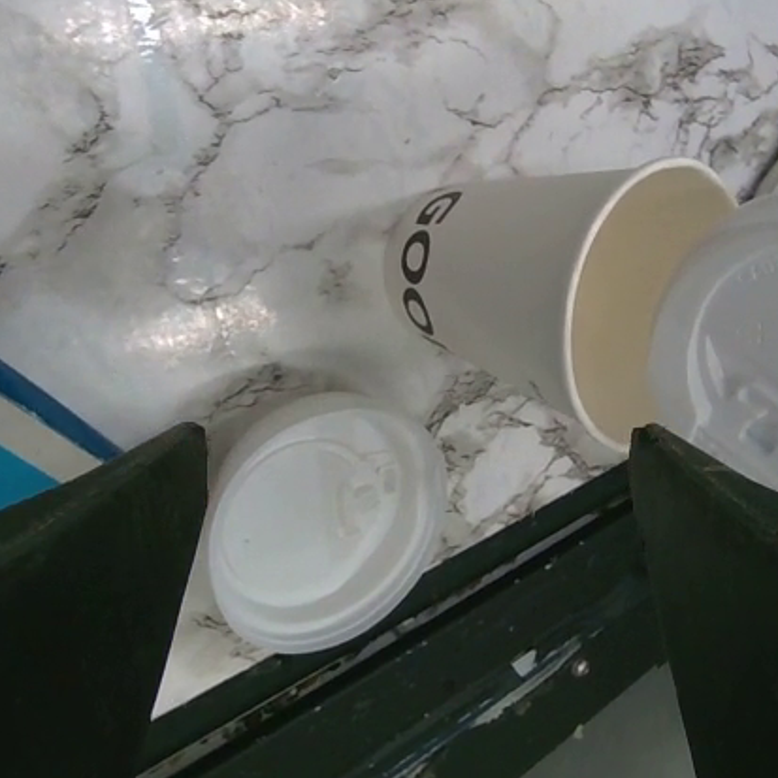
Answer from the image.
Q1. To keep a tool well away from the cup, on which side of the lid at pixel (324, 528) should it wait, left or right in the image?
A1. left

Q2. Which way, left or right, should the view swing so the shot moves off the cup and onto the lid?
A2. left

